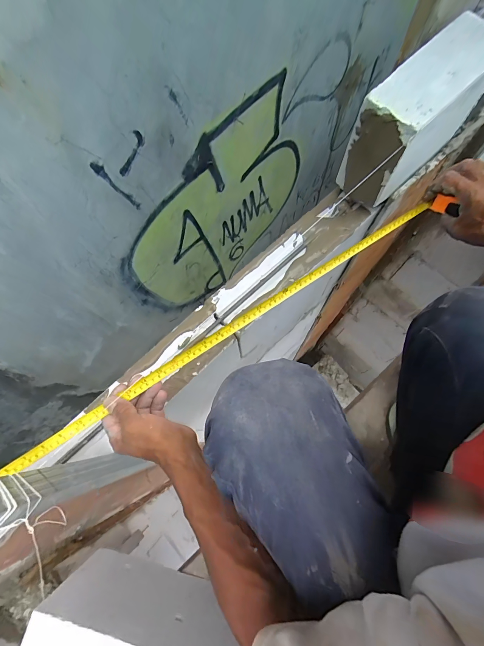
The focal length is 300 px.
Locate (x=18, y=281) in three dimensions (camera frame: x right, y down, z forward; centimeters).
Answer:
(-78.8, -13.6, 108.5)

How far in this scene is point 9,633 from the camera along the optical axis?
1.871 feet

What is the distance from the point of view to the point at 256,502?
0.795 ft

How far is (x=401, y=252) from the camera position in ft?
3.667

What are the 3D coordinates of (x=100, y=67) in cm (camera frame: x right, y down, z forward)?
(-38.2, -67.7, 89.8)

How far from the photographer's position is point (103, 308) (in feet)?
5.110

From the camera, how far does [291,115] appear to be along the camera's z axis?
5.338 ft

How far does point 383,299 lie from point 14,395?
1862 mm

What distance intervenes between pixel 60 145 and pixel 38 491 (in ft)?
3.241

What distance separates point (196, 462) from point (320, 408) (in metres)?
0.201

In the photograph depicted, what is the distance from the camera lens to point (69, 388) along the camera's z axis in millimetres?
1797

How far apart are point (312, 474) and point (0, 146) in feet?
3.498

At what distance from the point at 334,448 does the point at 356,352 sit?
1.892m

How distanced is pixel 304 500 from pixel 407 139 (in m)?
0.518

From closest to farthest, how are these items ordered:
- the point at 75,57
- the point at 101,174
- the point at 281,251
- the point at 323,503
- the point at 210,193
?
the point at 323,503
the point at 281,251
the point at 75,57
the point at 101,174
the point at 210,193

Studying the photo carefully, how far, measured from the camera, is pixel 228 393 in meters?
0.256

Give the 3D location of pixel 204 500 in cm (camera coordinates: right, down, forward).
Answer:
(-4.4, 21.2, 33.4)

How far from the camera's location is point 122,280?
4.841ft

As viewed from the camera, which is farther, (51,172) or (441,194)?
(51,172)

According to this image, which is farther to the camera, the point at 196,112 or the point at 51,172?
the point at 196,112

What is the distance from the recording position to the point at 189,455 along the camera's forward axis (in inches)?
14.24

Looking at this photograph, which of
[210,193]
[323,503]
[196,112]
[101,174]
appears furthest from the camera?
[210,193]
